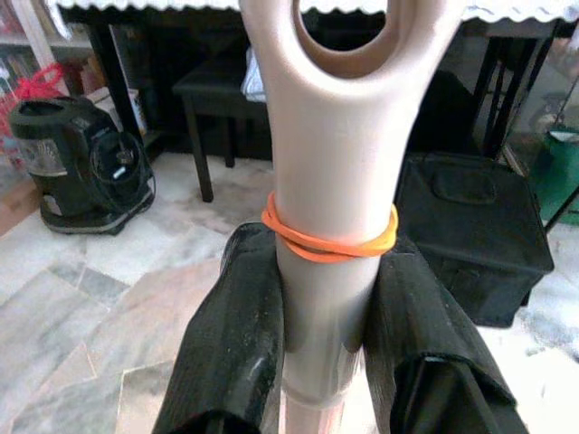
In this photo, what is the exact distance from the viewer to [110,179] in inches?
45.24

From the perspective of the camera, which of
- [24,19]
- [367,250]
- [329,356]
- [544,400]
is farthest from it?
[24,19]

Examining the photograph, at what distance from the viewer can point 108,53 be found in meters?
1.24

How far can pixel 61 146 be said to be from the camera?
1.06 metres

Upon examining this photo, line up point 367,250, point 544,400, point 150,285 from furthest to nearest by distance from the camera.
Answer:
1. point 150,285
2. point 544,400
3. point 367,250

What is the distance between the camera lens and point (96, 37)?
3.878 ft

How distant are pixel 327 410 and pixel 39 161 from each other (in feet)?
4.17

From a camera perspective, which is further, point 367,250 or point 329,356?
point 329,356

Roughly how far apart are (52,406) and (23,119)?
2.525 ft

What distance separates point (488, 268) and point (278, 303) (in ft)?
2.92

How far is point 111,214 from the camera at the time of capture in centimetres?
118.6

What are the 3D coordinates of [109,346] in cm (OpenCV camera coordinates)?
(-46.1, 33.2, 92.1)

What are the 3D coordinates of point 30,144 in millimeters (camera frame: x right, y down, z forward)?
(-762, -203, 1070)

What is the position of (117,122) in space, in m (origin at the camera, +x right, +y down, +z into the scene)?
(-0.666, -0.348, 1.399)

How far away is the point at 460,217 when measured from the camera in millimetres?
924

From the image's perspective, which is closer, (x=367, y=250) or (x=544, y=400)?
(x=367, y=250)

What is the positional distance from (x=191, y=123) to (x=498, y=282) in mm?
959

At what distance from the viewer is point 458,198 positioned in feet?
3.25

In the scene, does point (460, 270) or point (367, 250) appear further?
point (460, 270)

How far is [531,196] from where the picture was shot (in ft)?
3.28

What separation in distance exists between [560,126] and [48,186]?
1.71 m

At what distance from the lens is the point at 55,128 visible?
1043 millimetres

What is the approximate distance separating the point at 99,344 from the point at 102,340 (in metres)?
0.01
